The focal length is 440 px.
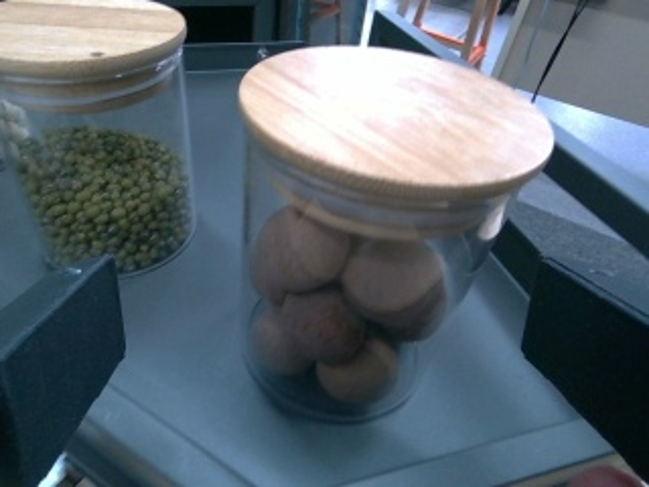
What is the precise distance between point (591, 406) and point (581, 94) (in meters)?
1.548

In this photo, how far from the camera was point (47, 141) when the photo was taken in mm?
133

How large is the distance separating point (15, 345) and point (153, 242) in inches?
4.75

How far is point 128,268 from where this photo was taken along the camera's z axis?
0.175 meters

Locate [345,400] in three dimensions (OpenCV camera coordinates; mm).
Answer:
(7, 50, 142)

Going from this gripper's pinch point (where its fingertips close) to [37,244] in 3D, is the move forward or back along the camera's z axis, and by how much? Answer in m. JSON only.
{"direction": "forward", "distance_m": 0.068}

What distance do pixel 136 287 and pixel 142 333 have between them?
0.077 ft

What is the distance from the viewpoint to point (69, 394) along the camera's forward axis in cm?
7.0

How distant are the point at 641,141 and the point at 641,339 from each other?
7.623 ft

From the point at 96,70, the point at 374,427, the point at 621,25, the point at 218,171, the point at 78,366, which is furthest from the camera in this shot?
the point at 621,25

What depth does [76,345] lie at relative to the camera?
7.2 cm

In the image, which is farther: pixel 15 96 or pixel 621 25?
pixel 621 25

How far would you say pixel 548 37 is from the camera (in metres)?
1.347

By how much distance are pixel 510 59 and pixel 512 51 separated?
24 mm

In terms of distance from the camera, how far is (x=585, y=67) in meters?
1.337

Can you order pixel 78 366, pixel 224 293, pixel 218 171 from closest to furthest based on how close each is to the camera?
1. pixel 78 366
2. pixel 224 293
3. pixel 218 171

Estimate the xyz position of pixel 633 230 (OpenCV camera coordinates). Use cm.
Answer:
(12.6, -0.5, 19.1)

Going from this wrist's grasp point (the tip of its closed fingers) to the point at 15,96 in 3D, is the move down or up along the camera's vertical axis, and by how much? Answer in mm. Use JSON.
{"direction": "up", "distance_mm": 50}

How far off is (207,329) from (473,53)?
60.81 inches

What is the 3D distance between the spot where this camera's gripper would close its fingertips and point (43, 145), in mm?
99

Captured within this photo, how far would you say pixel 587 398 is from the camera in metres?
0.081

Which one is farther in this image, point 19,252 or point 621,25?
point 621,25

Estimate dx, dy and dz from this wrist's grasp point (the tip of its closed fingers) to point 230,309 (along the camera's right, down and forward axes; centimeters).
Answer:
(-3.8, 2.1, 6.6)

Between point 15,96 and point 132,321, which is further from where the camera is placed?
point 132,321

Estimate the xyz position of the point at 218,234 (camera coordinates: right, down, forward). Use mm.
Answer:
(-51, -4, 209)

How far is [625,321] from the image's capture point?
7.4 centimetres

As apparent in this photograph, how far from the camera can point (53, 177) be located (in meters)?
0.142
